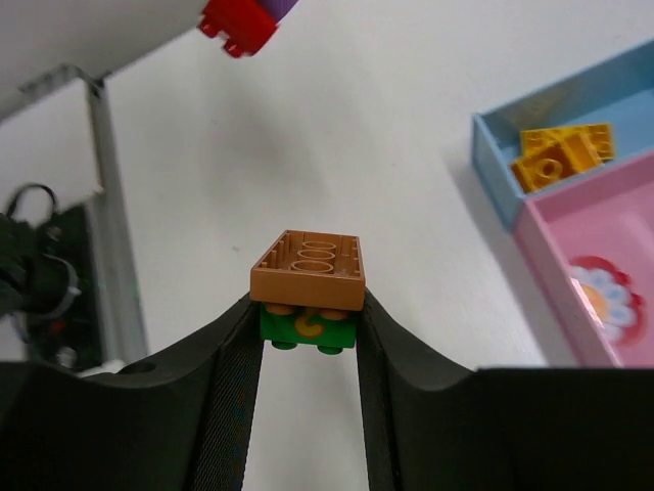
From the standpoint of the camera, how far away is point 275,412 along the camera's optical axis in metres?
0.349

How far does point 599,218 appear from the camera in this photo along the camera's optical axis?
313 mm

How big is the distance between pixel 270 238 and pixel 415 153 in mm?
162

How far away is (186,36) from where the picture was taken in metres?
0.515

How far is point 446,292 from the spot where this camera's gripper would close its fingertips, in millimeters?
214

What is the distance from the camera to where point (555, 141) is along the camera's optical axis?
27.8 centimetres

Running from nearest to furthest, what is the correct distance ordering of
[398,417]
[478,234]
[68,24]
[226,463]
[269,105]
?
[398,417]
[226,463]
[478,234]
[269,105]
[68,24]

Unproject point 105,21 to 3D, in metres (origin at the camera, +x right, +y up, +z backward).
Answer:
(-0.296, 0.307, -0.529)

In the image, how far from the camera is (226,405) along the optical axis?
0.088 metres

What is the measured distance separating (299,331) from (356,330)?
17 millimetres

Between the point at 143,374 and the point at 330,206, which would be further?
the point at 330,206

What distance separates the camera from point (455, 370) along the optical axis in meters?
0.076

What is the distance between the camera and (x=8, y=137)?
0.556m

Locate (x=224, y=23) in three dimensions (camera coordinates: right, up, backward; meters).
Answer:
(-0.051, 0.114, -0.198)

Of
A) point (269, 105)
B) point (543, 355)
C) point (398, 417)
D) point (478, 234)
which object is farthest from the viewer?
point (269, 105)

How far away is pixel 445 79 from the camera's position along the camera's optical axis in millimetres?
390

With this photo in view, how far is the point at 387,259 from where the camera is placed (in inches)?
14.05

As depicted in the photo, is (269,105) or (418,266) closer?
(418,266)

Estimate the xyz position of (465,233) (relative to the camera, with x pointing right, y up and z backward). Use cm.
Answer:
(11.9, 1.5, -34.4)

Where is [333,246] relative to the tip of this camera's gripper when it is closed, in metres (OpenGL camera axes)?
(0.009, 0.019, -0.006)

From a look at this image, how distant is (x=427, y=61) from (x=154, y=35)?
0.401 meters

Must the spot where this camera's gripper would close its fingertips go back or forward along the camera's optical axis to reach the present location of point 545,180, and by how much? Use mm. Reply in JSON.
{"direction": "forward", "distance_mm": 134}

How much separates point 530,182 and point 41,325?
50.4cm

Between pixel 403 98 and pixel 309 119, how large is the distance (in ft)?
0.325

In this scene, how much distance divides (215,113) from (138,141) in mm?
107

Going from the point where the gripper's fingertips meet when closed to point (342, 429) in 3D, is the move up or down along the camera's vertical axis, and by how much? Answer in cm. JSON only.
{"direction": "down", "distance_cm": 13.0}
